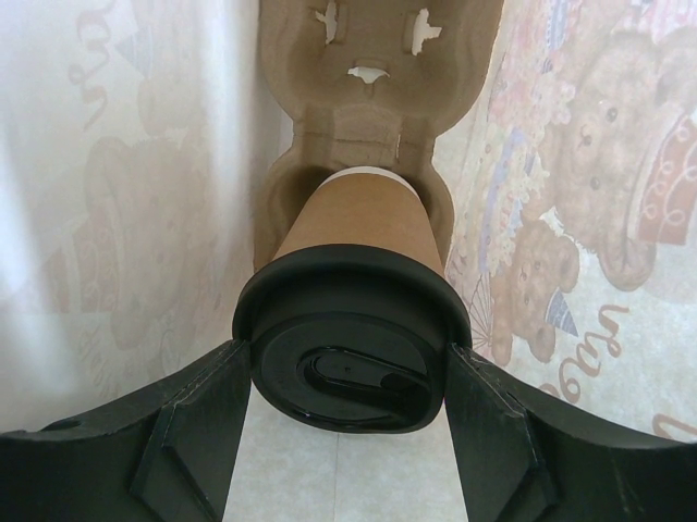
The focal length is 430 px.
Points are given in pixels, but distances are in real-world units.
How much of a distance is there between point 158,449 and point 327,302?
6.5 cm

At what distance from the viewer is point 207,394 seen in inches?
3.34

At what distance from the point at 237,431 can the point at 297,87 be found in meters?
0.17

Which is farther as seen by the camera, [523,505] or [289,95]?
[289,95]

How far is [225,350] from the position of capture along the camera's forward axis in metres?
0.11

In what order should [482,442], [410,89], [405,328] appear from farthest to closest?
[410,89]
[405,328]
[482,442]

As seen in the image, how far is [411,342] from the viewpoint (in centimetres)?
12.3

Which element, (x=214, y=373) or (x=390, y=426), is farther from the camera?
(x=390, y=426)

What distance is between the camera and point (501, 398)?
79mm

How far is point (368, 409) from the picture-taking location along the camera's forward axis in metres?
0.14

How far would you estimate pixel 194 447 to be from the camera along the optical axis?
0.08 m

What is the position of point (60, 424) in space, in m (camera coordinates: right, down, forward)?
(-0.028, 0.016, 0.042)

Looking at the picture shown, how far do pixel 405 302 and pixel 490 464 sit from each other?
57 mm

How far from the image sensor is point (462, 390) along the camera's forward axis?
97 mm

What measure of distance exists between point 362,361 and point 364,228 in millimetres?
44

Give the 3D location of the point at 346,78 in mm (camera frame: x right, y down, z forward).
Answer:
(0, -90, 212)

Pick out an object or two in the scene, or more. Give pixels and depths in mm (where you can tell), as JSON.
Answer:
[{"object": "carrier", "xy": [376, 65]}, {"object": "lidded cup", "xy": [354, 256], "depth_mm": 130}]

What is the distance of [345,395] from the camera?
0.467ft
